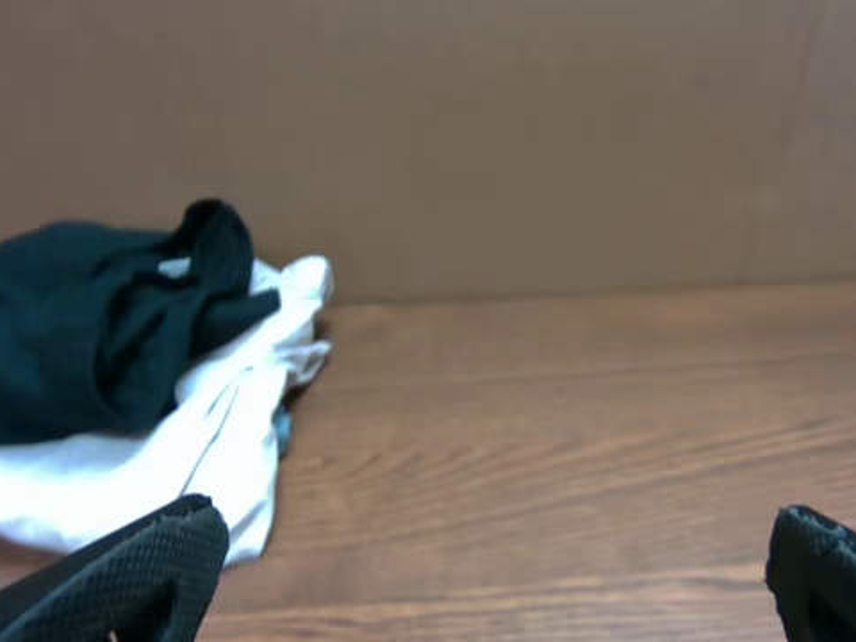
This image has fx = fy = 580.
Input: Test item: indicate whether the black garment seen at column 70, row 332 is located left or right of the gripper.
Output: left
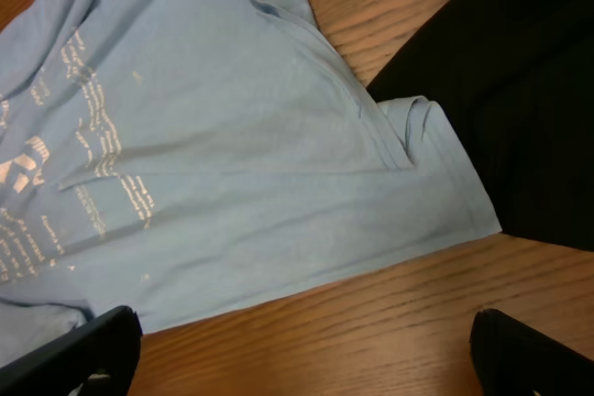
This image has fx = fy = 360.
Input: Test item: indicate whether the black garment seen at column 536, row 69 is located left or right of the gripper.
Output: right
